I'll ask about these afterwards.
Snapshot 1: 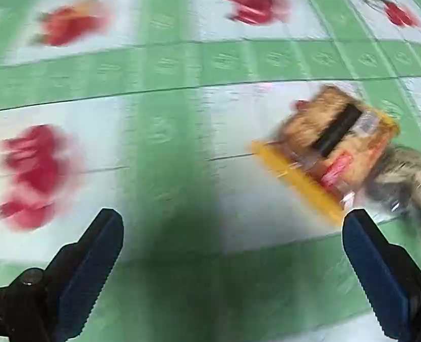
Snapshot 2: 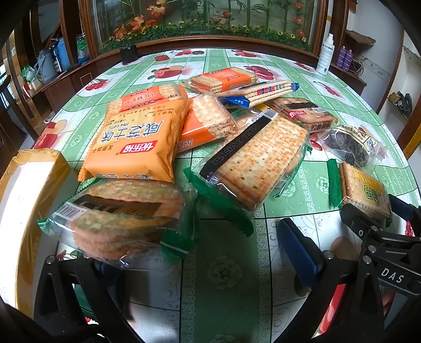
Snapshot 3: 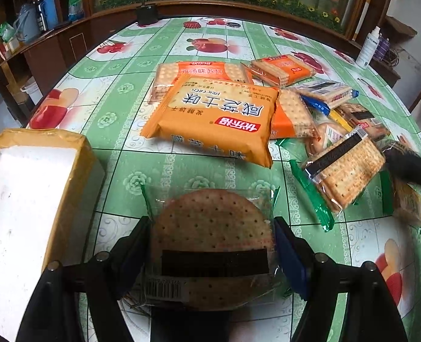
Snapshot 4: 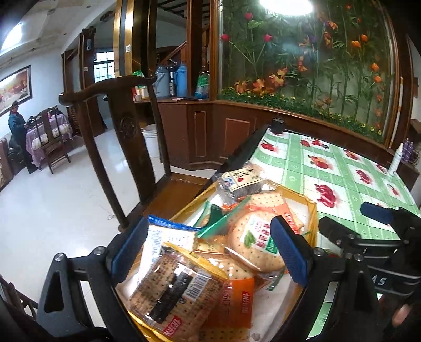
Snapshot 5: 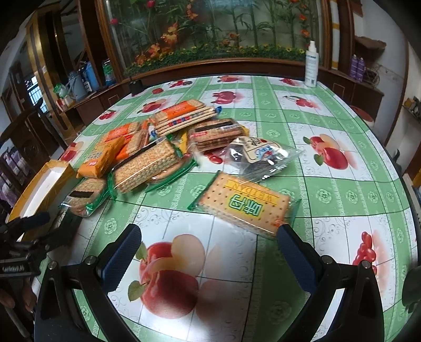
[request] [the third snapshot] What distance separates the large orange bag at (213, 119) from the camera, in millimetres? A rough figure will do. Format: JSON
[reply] {"answer_mm": 120}
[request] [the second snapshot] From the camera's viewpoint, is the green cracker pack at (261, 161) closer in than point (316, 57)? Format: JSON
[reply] {"answer": true}
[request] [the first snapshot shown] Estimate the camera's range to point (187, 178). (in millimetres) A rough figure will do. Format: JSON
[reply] {"answer_mm": 209}
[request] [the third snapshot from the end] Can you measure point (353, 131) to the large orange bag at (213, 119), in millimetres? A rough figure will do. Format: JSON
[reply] {"answer_mm": 130}
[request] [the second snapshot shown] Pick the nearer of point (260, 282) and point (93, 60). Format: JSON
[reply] {"answer": "point (260, 282)"}
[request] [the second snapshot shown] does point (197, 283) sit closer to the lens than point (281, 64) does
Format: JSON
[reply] {"answer": true}
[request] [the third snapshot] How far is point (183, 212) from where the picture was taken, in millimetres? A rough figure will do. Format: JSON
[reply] {"answer_mm": 102}
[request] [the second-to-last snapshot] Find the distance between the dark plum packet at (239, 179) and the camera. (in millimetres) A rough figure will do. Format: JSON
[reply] {"answer_mm": 248}
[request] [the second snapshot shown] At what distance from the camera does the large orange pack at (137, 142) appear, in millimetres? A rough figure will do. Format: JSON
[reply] {"answer_mm": 101}
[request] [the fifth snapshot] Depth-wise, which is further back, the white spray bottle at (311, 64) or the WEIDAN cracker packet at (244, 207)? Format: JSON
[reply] {"answer": "white spray bottle"}
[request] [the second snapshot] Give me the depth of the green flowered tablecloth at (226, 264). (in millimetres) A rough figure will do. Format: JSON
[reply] {"answer_mm": 94}
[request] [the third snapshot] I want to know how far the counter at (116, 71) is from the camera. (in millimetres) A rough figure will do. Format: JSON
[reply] {"answer_mm": 222}
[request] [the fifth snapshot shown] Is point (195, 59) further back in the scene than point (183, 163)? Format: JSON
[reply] {"answer": true}
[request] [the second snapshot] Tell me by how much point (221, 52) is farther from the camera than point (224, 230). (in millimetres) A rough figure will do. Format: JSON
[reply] {"answer_mm": 286}
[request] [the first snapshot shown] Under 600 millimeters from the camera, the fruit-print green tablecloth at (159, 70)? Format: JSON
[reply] {"answer": true}
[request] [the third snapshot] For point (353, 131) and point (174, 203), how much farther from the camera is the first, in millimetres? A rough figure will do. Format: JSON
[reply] {"answer_mm": 28}
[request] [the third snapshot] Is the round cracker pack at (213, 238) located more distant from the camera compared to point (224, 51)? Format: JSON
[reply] {"answer": false}
